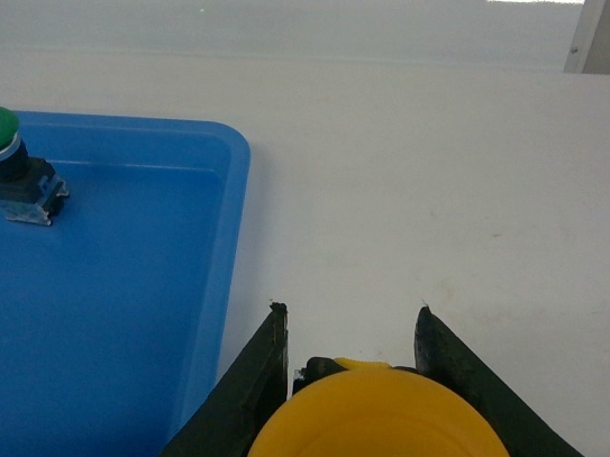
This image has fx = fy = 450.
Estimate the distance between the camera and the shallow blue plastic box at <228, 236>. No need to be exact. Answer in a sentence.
By my estimate, the shallow blue plastic box at <228, 236> is 27 centimeters from the camera.
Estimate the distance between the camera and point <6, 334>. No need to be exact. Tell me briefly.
Point <6, 334> is at a depth of 26 centimeters.
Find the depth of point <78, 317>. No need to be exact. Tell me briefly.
Point <78, 317> sits 27 centimeters from the camera.
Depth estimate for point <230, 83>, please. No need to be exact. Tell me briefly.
Point <230, 83> sits 42 centimeters from the camera.
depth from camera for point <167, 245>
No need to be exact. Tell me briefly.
Point <167, 245> appears at a camera distance of 30 centimeters.
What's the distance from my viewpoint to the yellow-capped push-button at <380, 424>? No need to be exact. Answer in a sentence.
From the viewpoint of this photo, the yellow-capped push-button at <380, 424> is 6 centimeters away.
